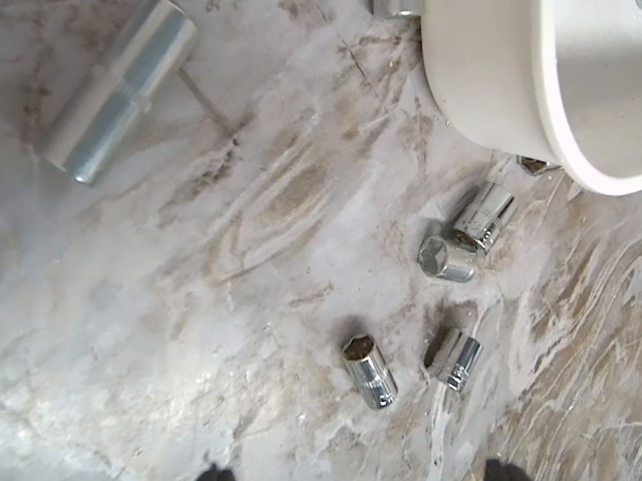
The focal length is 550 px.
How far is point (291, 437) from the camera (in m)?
0.195
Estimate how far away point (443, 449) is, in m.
0.248
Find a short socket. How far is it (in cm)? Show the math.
Pixel: (370, 374)
Edges: (351, 339), (387, 405)
Size in pixels = sqrt((387 - 351)**2 + (405 - 339)**2) = 75 px
Physical size ~ 2.6 cm
Distance = focal length * physical size / size in pixels = 550 * 2.6 / 75 = 19.1 cm
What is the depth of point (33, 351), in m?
0.142
